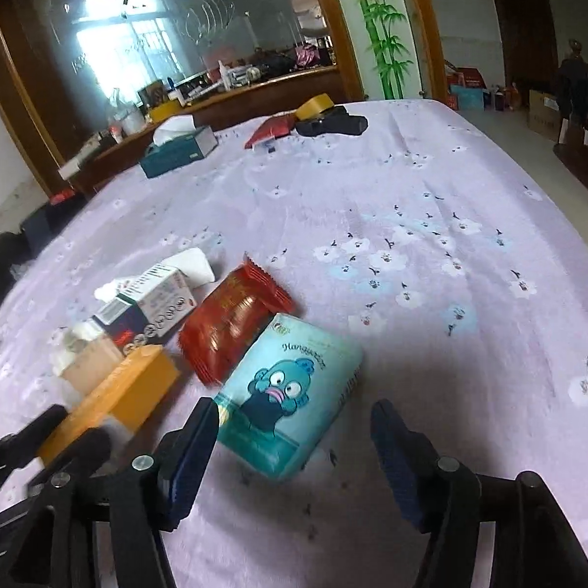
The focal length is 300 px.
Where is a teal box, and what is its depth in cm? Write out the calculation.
Position in the image: (292, 383)
Edge pixels: (242, 456), (326, 331)
Size in pixels = √((326 − 242)² + (456 − 331)²) = 151 px
Physical size ≈ 7.2 cm
Depth = focal length × physical size ÷ size in pixels = 300 × 7.2 ÷ 151 = 14.3 cm
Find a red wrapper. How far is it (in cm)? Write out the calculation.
Position in the image: (224, 325)
Edge pixels: (190, 363), (273, 280)
Size in pixels = √((273 − 190)² + (363 − 280)²) = 117 px
Physical size ≈ 7.0 cm
Depth = focal length × physical size ÷ size in pixels = 300 × 7.0 ÷ 117 = 17.9 cm
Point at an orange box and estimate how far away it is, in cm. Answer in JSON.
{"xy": [123, 401], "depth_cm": 13.8}
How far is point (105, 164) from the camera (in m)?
0.890
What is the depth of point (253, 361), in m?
0.152
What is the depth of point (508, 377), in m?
0.123
